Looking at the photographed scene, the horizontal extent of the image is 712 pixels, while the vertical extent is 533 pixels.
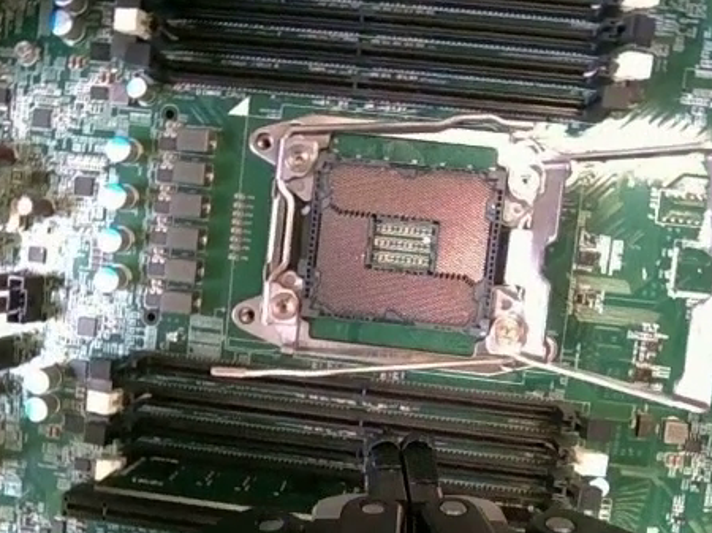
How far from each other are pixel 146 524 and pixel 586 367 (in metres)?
0.149

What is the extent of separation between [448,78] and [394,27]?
0.023 meters

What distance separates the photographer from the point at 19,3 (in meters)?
0.205

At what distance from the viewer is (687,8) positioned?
0.621ft

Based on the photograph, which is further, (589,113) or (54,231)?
(54,231)

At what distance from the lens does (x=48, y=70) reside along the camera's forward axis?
0.204 m

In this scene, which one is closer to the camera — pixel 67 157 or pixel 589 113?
pixel 589 113

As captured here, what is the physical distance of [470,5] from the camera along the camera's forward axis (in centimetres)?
19.1

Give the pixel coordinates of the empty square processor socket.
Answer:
[396, 231]

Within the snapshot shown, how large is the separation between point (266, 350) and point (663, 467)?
0.429ft

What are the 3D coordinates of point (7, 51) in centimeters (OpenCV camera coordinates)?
(-11.5, -7.1, 20.5)

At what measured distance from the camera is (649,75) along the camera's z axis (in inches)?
6.86

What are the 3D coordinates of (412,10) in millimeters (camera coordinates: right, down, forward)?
(17, -79, 192)

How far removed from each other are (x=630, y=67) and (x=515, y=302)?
75mm

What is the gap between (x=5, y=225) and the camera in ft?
0.677

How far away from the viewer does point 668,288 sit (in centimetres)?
19.2

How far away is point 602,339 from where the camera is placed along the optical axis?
19.3 cm
